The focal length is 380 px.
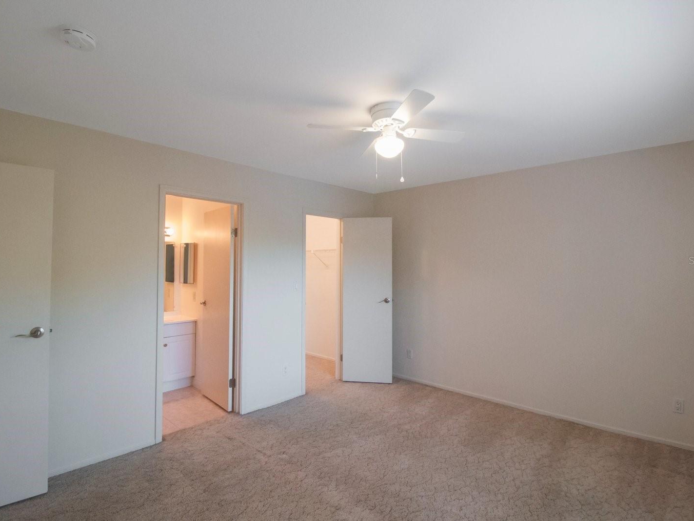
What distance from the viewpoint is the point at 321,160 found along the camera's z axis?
137 inches

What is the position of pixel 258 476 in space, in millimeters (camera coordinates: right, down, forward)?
(-594, 1440, 2512)

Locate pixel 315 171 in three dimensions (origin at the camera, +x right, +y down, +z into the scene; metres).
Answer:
(-0.32, -0.91, 3.88)

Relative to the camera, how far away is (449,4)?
1.44 m

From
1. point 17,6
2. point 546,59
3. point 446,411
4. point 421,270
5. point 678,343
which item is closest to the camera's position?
point 17,6

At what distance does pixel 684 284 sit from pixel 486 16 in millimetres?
2773

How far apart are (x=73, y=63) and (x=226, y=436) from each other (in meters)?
2.74

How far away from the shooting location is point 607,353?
327 centimetres

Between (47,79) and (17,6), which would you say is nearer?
(17,6)

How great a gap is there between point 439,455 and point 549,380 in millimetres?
1497

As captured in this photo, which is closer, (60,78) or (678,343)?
(60,78)

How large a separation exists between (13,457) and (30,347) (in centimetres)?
63

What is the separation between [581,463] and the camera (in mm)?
2716

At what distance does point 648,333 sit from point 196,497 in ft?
11.7

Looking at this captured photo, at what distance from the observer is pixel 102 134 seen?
8.99ft

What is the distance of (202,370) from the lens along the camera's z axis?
4158 mm

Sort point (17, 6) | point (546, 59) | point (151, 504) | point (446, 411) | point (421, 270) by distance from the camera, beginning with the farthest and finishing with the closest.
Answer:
point (421, 270) > point (446, 411) > point (151, 504) > point (546, 59) > point (17, 6)

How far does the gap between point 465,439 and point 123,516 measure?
243 centimetres

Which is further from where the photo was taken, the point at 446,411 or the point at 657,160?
the point at 446,411

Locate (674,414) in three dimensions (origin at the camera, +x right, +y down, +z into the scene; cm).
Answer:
(257, 121, 298)

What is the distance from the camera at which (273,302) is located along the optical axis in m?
3.86

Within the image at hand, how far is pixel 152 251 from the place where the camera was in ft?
9.75

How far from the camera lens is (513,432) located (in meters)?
3.21
